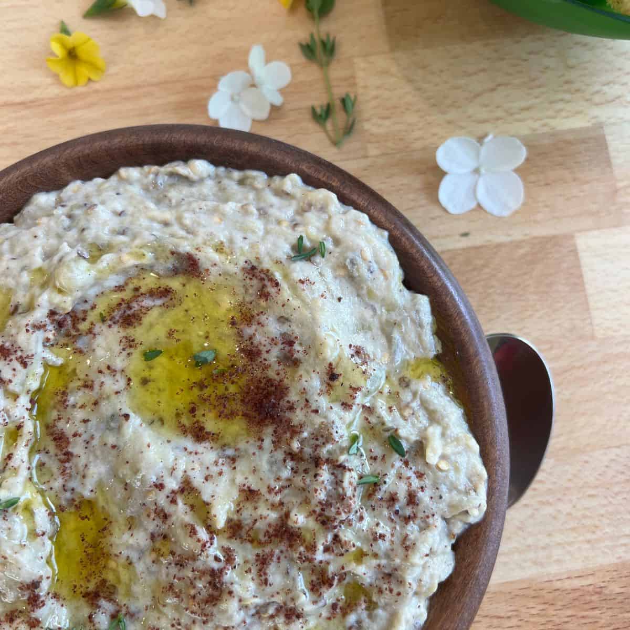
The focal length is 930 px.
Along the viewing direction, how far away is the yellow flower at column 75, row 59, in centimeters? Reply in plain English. The distance from the camera to the yellow flower at column 75, row 59 is 32 cm.
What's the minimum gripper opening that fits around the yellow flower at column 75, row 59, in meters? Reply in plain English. The span of the yellow flower at column 75, row 59 from edge to edge is 0.02 m.
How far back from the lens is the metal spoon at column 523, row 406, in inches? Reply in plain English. Looking through the camera, the metal spoon at column 523, row 406 is about 13 in away.
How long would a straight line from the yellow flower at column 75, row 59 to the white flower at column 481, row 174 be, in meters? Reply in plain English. As the crow flies, the yellow flower at column 75, row 59 to the white flower at column 481, row 174 is 0.15 m.
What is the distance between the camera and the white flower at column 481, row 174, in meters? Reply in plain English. The depth of the white flower at column 481, row 174 is 0.32 m.
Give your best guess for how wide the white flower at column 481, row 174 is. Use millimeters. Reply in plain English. For the white flower at column 481, row 174, the width is 25 mm.
